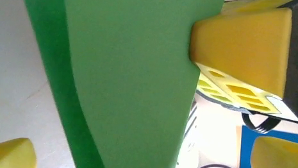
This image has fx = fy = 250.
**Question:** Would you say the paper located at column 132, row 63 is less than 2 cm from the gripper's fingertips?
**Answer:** no

